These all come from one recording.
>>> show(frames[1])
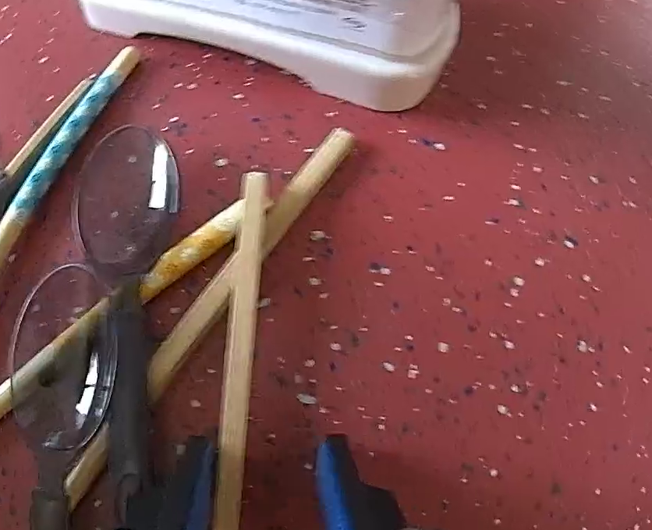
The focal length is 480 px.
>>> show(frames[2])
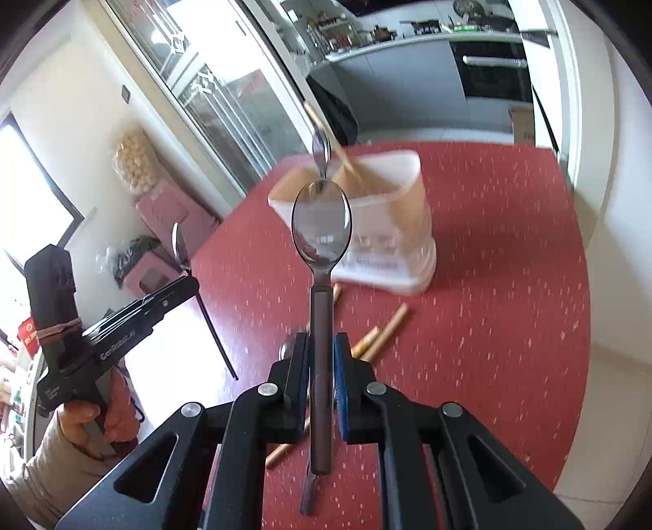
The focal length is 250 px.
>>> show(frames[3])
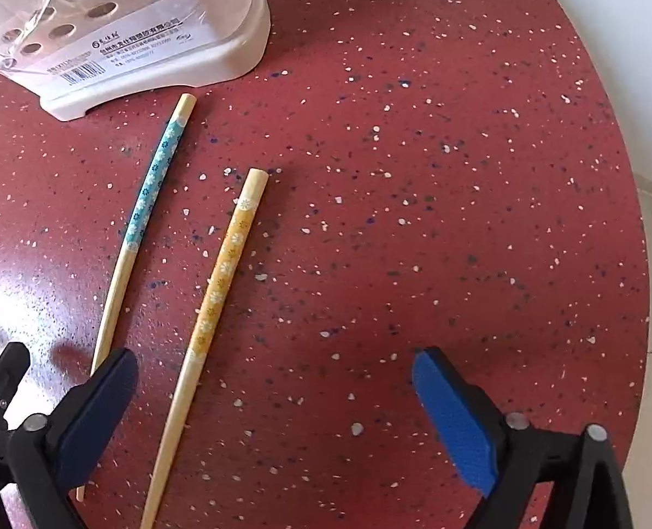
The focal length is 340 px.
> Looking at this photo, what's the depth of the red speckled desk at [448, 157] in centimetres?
12.4 centimetres
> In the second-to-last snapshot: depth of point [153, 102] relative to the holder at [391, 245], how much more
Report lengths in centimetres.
54.1 centimetres
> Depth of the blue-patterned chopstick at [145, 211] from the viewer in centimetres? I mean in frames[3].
12.9 centimetres
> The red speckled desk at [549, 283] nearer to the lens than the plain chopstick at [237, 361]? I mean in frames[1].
no
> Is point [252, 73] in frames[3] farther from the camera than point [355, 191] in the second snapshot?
no
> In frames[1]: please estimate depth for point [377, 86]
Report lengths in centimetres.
14.4 centimetres
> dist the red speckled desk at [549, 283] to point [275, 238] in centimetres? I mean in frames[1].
8.8 centimetres
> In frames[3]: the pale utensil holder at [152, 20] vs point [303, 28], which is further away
point [303, 28]
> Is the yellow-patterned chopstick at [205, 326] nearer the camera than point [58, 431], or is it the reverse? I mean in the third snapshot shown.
point [58, 431]
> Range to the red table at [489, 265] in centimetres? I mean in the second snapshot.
23.9 centimetres
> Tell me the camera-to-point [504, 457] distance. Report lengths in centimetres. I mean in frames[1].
12.2 centimetres
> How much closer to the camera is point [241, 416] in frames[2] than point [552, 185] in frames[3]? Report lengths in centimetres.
5.6 centimetres
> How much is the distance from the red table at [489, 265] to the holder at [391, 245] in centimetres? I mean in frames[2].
13.3 centimetres
